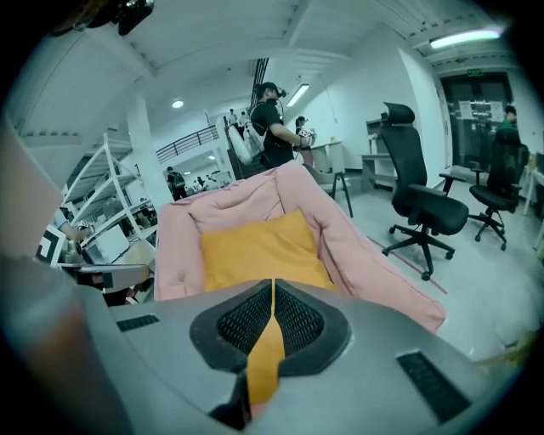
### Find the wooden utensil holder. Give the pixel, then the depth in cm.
I can't spot any wooden utensil holder.

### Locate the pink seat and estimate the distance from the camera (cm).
(x=178, y=238), 38.2 cm

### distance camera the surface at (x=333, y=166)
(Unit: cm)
258.4 cm

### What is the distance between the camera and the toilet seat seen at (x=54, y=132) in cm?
I can't spot any toilet seat.

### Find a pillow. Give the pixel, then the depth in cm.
(x=259, y=251), 33.1 cm

